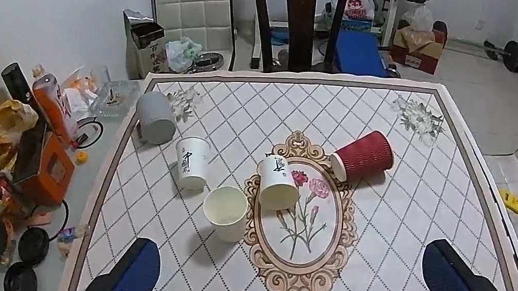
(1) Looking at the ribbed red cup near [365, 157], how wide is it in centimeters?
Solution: 7.2cm
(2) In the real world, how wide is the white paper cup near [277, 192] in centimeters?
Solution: 6.1cm
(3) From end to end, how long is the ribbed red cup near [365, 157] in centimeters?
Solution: 12.4cm
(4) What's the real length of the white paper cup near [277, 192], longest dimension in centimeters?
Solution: 10.3cm
